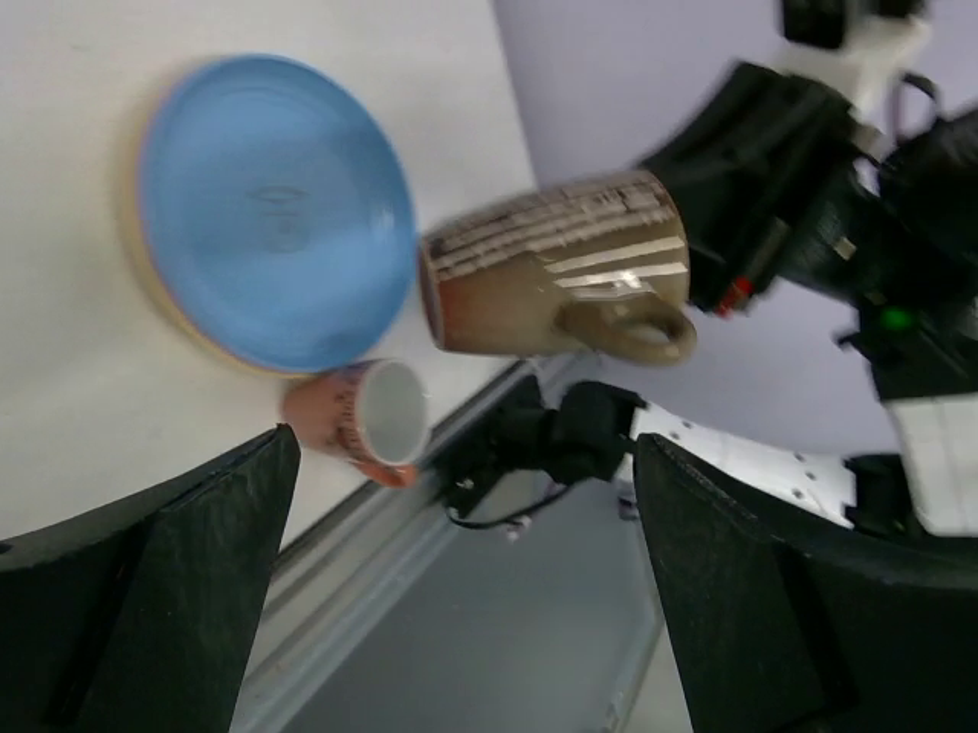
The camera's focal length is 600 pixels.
Q: Cutting away the image from the bottom up, is the dark brown mug at (555, 271) gone before the pink mug at (341, 426)?
A: yes
B: no
A: B
Q: To grab the pink mug at (341, 426), should the gripper move toward the left or right side of the image?
A: left
B: right
A: A
Q: Counting sideways only, which of the dark brown mug at (555, 271) or the pink mug at (341, 426) sits farther from the right side of the frame?
A: the pink mug
B: the dark brown mug
A: A
